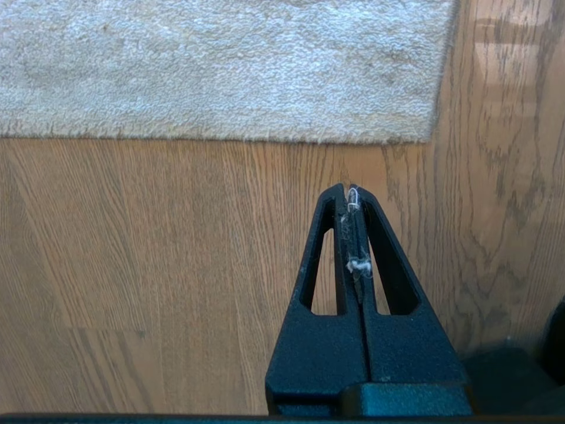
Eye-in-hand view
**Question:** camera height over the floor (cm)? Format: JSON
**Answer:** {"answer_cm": 42.7}

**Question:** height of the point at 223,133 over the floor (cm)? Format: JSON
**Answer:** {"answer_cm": 1.8}

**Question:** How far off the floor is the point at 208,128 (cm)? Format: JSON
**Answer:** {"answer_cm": 1.7}

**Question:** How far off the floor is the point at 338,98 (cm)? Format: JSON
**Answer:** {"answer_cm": 2.4}

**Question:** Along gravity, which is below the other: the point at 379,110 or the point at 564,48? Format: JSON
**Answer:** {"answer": "point at 564,48"}

